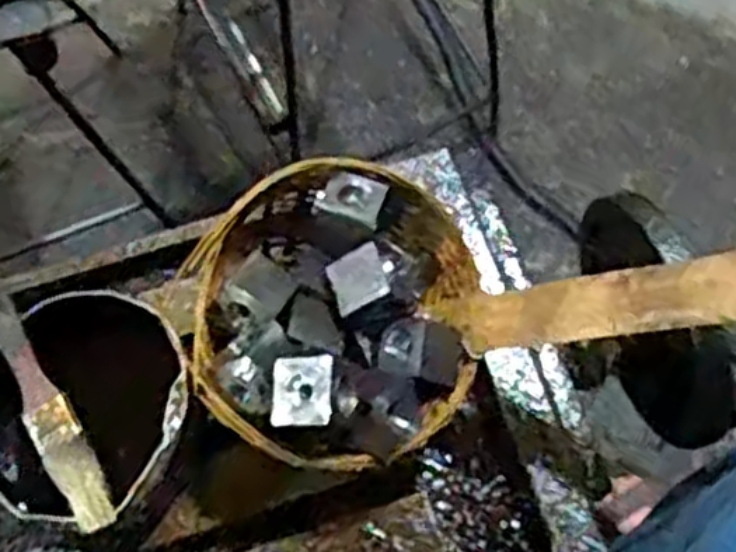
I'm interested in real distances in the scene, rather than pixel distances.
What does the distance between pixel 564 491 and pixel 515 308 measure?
0.114 meters

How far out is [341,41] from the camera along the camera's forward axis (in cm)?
160.7

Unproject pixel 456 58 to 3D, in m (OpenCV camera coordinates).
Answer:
(0.140, -0.345, 1.575)

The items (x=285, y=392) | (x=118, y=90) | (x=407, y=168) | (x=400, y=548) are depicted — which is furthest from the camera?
(x=118, y=90)

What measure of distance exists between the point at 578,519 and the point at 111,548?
231mm

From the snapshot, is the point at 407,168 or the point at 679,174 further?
the point at 679,174

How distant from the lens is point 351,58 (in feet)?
5.263

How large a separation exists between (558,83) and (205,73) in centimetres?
56.5

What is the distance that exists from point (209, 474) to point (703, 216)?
115.6 cm

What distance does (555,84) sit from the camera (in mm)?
1582

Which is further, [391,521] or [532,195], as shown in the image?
[532,195]

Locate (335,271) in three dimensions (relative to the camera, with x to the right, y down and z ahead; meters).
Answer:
(-0.015, -0.003, 0.463)

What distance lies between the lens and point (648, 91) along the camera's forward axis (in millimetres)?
1585

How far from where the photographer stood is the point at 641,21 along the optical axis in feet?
5.394

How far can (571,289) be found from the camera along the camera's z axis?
443 mm

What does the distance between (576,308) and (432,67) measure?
3.937 ft

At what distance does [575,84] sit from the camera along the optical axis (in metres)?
1.585

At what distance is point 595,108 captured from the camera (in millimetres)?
1572

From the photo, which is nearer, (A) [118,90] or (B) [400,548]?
(B) [400,548]

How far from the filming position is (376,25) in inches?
63.42

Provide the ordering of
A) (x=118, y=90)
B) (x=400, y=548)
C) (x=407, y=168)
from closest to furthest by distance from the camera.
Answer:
(x=400, y=548) → (x=407, y=168) → (x=118, y=90)

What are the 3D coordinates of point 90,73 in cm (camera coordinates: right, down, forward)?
(-40.8, -29.8, 145.8)

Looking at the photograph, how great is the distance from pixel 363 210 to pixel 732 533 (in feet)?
0.682
